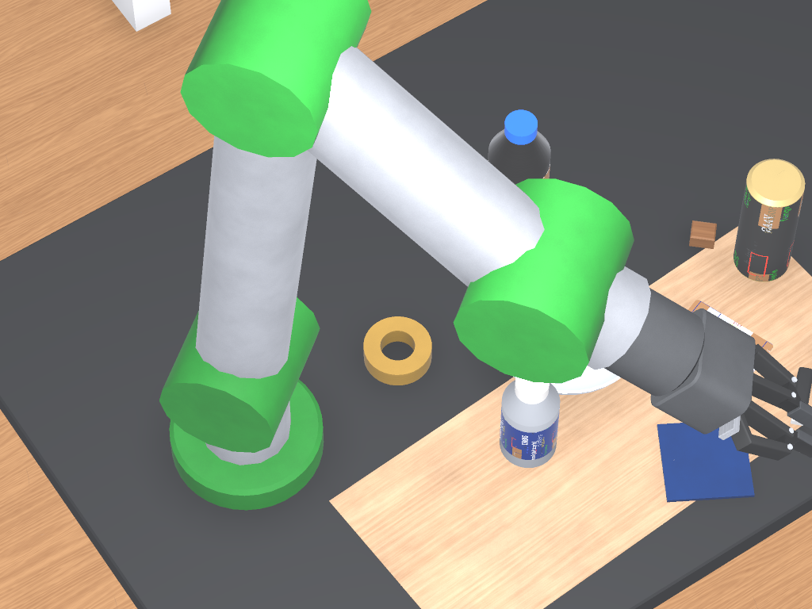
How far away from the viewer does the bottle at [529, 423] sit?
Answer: I'd say 2.58 m.
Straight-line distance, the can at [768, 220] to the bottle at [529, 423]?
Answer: approx 0.30 m
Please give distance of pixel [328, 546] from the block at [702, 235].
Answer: Approximately 0.47 m.
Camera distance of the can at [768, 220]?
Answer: It's roughly 2.65 m from the lens.
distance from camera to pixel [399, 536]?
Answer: I'd estimate 2.60 m.
